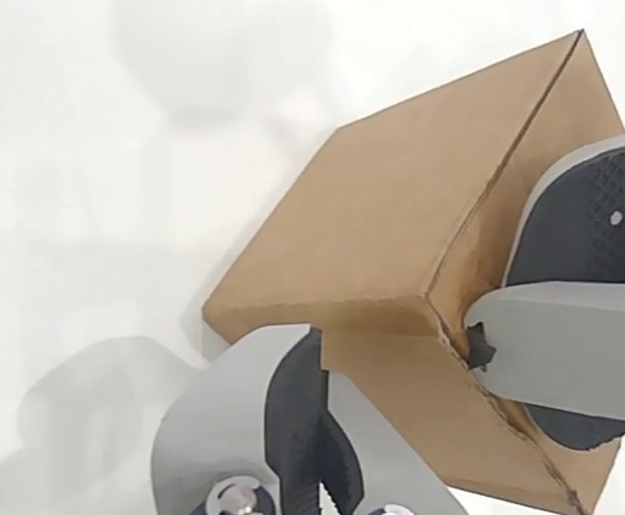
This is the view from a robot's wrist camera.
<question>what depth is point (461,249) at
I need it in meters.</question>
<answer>0.109</answer>
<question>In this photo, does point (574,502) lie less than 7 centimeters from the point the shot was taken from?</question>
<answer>no</answer>
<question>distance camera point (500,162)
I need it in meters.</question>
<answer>0.119</answer>
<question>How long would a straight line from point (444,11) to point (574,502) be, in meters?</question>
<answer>0.191</answer>
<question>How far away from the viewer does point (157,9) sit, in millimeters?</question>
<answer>165</answer>
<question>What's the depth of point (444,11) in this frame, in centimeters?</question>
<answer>24.4</answer>
